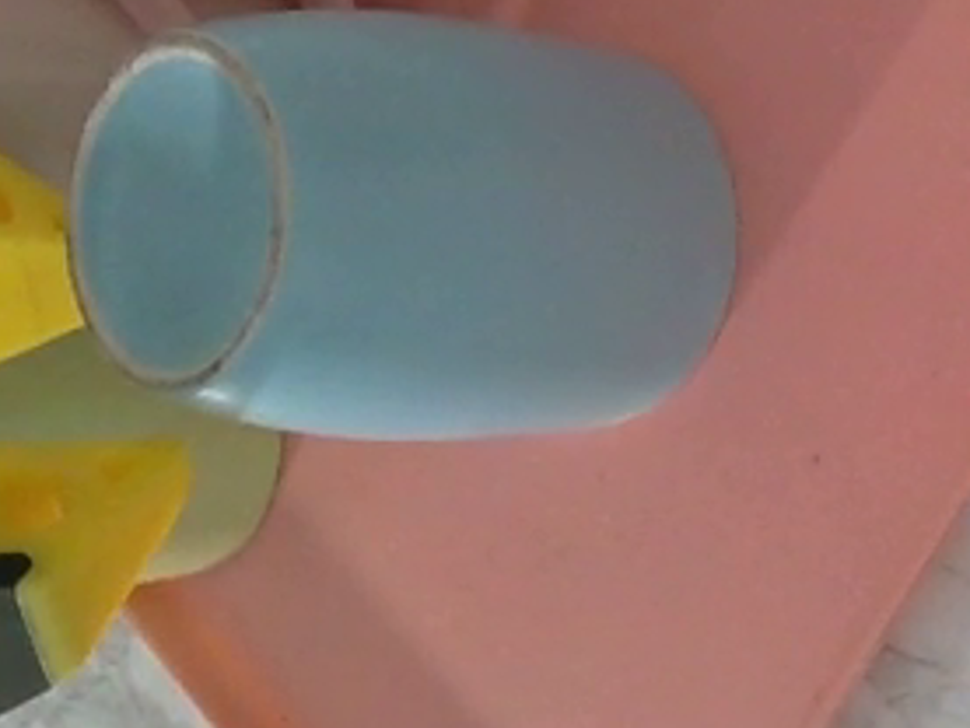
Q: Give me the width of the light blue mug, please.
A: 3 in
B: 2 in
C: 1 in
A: A: 3 in
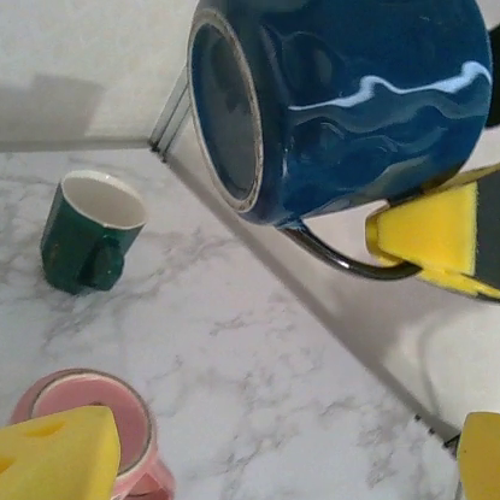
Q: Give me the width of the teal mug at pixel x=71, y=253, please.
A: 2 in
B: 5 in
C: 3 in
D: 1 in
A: C: 3 in
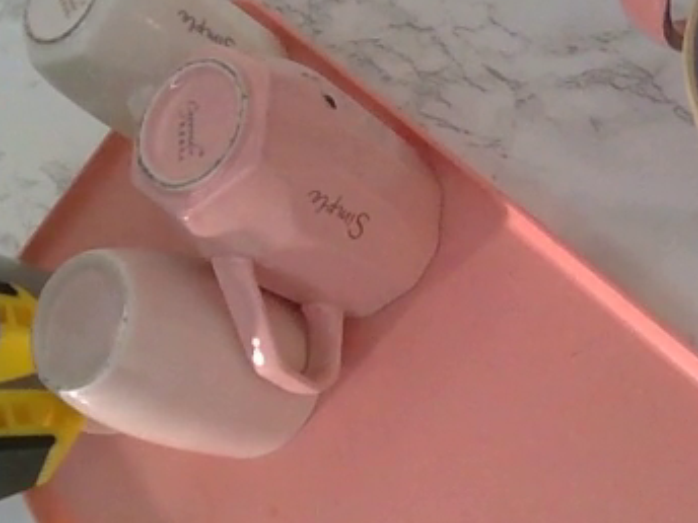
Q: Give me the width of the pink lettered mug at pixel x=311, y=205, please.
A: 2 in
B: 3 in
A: B: 3 in
